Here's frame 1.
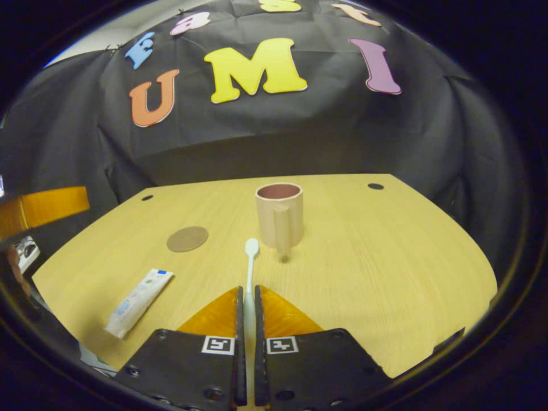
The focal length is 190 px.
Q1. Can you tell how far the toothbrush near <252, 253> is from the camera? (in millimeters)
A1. 173 millimeters

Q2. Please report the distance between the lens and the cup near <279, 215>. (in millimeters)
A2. 229 millimeters

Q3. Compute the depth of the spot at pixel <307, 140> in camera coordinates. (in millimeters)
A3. 594 millimeters

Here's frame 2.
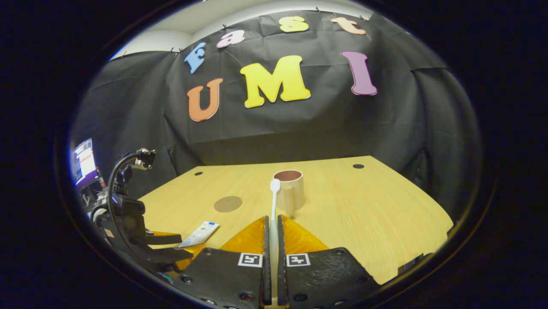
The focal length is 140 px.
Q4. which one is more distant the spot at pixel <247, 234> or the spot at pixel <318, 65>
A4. The spot at pixel <318, 65>

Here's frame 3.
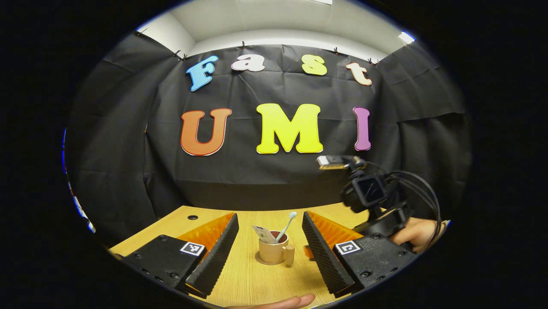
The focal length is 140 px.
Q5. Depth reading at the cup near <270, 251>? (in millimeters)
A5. 249 millimeters

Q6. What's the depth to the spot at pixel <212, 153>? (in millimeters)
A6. 629 millimeters

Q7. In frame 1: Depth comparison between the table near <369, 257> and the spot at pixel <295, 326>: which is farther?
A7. The table near <369, 257>

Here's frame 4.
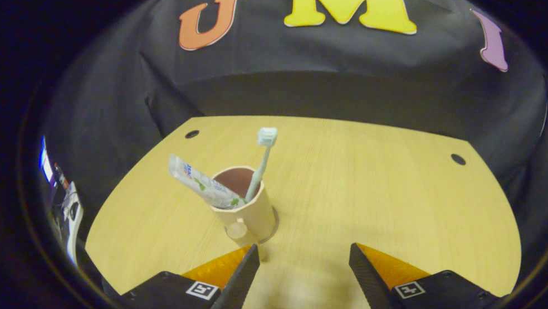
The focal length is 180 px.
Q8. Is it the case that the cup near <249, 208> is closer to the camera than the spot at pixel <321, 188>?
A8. Yes

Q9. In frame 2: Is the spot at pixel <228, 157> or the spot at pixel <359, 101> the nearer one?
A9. The spot at pixel <359, 101>

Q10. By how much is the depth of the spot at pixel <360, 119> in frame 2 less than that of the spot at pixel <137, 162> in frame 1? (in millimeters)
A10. 127 millimeters

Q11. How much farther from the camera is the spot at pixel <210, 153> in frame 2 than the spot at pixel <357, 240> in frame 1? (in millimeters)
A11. 537 millimeters

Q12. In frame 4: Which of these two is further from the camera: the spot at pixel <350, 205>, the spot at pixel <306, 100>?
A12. The spot at pixel <306, 100>

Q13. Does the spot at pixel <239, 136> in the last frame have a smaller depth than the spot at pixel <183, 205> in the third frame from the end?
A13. No

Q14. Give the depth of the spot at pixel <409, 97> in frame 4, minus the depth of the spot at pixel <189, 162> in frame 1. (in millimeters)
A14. -332 millimeters

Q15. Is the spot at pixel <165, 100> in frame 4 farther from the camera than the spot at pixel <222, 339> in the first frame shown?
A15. Yes

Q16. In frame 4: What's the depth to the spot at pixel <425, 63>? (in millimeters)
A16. 252 millimeters

